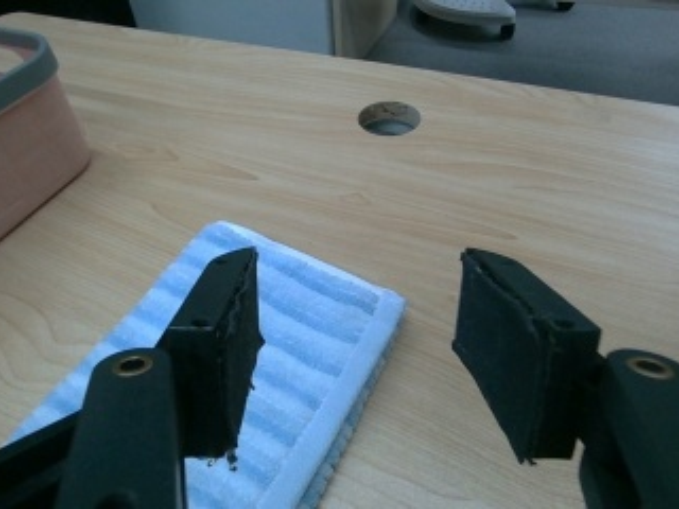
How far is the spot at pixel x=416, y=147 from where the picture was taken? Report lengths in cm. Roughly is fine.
34cm, roughly.
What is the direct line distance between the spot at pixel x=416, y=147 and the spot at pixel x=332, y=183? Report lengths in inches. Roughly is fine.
I'd say 3in.
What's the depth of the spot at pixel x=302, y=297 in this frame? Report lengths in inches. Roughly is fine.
Approximately 9in.
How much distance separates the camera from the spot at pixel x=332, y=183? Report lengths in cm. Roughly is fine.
The depth is 32cm.
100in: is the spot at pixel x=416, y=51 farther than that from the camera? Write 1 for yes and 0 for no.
0
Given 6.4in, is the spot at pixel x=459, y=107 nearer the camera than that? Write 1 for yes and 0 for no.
0
